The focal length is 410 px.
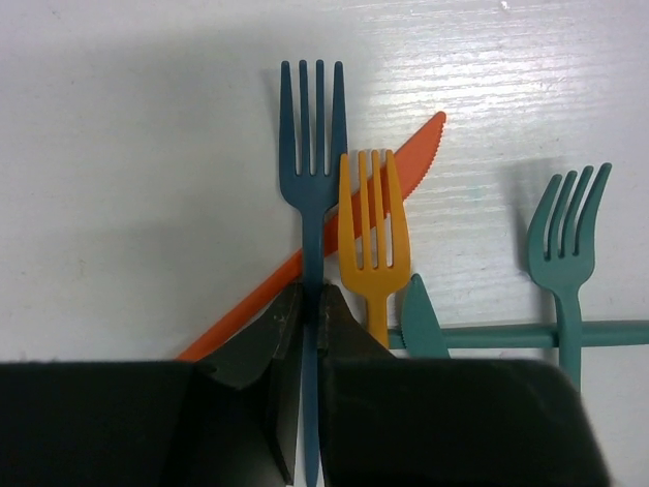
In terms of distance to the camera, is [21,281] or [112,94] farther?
[21,281]

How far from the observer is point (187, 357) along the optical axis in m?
0.157

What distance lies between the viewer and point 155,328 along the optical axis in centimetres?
15.4

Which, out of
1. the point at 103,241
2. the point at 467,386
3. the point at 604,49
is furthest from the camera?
the point at 103,241

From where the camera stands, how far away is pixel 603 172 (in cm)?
12.3

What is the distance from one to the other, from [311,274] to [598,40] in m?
0.116

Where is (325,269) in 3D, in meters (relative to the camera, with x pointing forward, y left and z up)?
(0.145, 0.000, -0.009)

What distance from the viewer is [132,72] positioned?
0.126 meters

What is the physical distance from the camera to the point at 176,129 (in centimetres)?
13.1

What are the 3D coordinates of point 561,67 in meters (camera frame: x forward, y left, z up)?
(0.125, -0.074, 0.055)

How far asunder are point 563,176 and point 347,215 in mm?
74

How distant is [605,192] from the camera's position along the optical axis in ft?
0.448

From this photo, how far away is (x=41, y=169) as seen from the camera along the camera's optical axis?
136 millimetres

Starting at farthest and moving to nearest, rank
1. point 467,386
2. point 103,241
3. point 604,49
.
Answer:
point 103,241
point 604,49
point 467,386

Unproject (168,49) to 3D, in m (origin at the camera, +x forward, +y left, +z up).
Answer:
(0.124, 0.048, 0.060)

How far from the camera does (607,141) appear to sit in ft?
0.431

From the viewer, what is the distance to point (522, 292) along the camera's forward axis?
148 mm

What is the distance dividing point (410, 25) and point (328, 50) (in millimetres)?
26

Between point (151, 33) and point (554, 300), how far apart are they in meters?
0.163

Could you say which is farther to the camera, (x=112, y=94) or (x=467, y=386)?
(x=112, y=94)

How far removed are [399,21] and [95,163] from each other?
0.108 meters

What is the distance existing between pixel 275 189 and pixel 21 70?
0.285 ft

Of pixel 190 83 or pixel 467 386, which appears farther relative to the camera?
pixel 190 83
